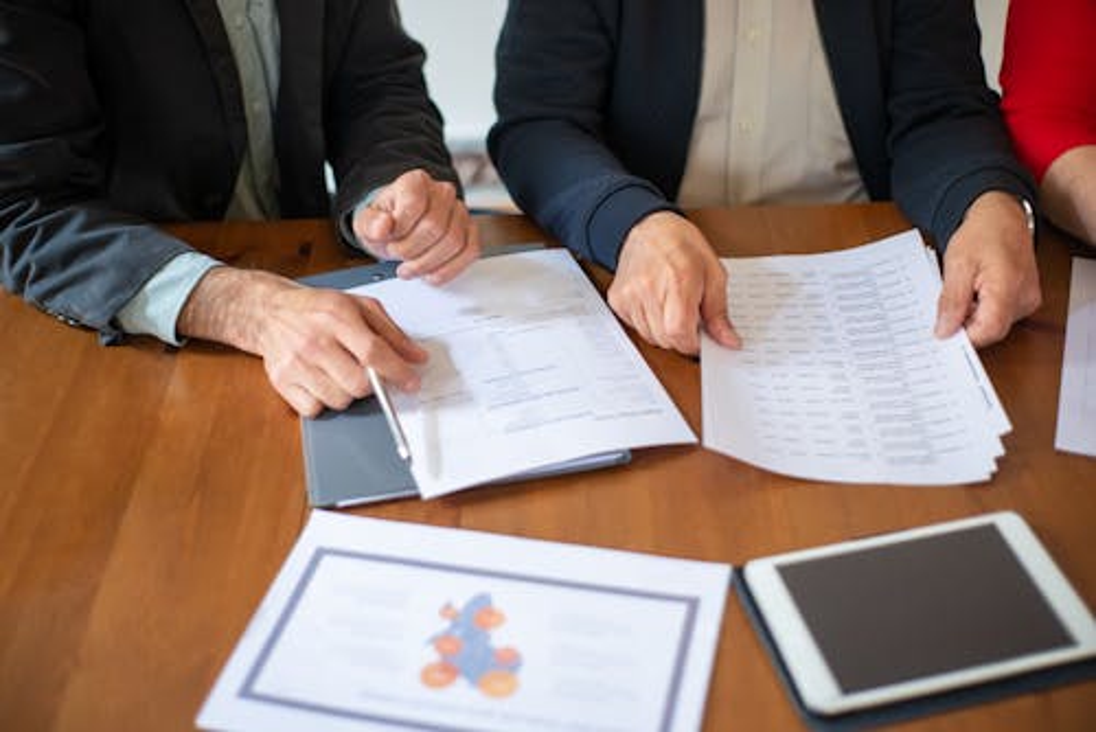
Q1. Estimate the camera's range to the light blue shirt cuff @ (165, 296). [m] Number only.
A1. 1.280

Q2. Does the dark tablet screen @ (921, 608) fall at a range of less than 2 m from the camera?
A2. Yes

